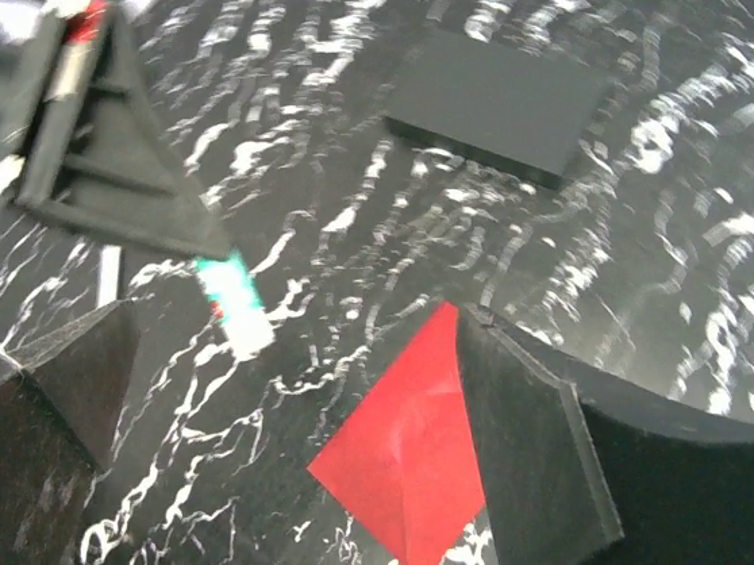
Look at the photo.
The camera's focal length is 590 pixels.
Question: By how much should the gripper move forward to bring its tips level with the envelope seen at (412, 450)? Answer in a sentence.
Answer: The envelope seen at (412, 450) lies ahead of the gripper tips, along the gripper axis, by 7.3 cm.

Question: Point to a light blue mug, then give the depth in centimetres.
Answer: There isn't a light blue mug in this view.

